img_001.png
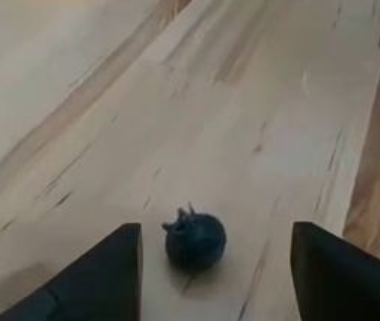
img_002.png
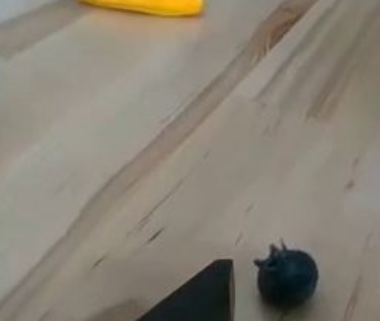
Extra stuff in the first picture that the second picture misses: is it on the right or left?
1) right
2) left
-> 1)
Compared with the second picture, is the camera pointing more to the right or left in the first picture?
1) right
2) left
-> 1)
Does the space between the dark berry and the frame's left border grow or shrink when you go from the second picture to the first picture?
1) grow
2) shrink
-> 2)
